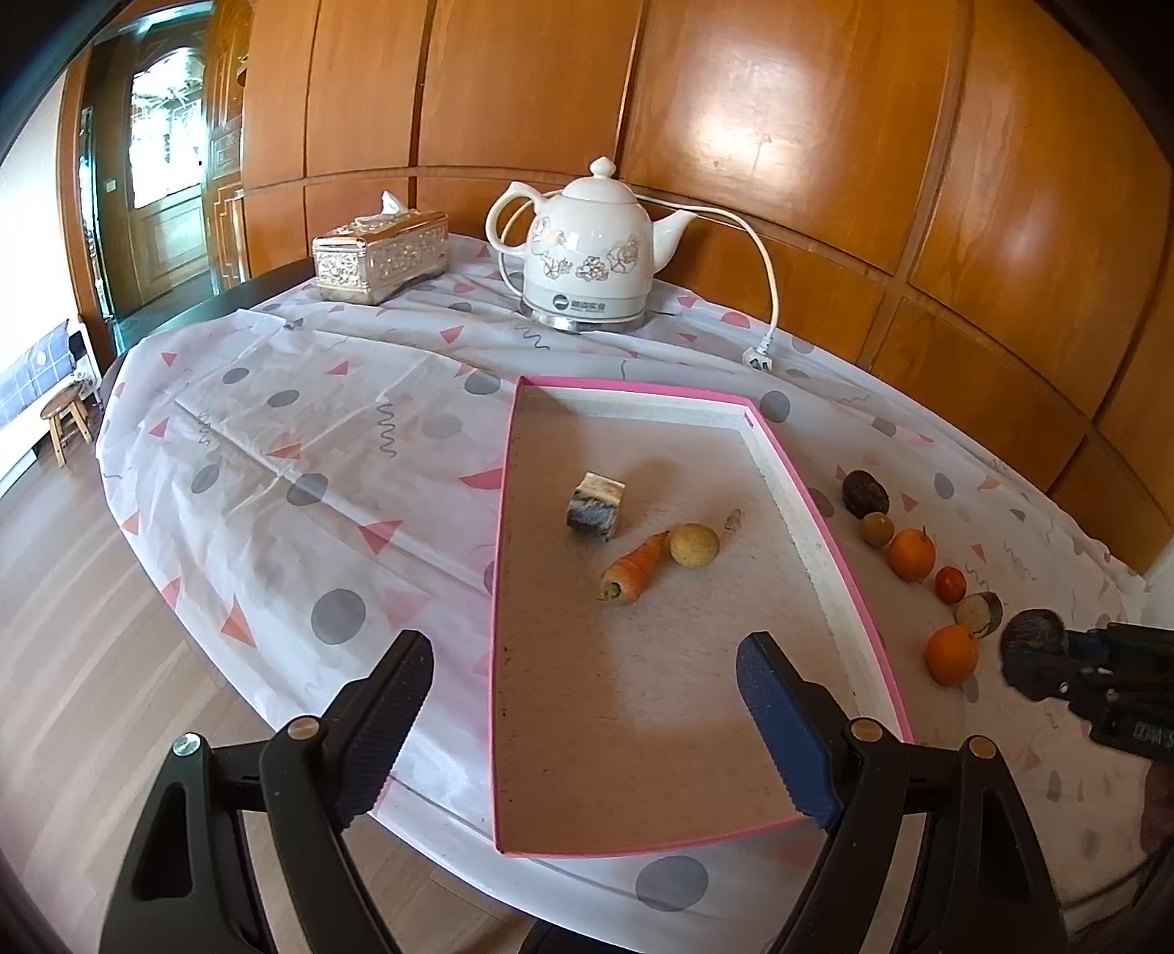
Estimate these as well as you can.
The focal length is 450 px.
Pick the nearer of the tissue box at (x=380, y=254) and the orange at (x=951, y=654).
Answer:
the orange
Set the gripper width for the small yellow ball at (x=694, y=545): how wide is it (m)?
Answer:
0.028 m
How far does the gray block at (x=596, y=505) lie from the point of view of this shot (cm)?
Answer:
23.3 cm
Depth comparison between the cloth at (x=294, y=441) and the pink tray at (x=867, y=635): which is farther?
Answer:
the cloth
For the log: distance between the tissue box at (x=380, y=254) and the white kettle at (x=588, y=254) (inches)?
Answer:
10.5 in
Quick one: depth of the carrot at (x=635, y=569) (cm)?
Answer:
21.8 cm
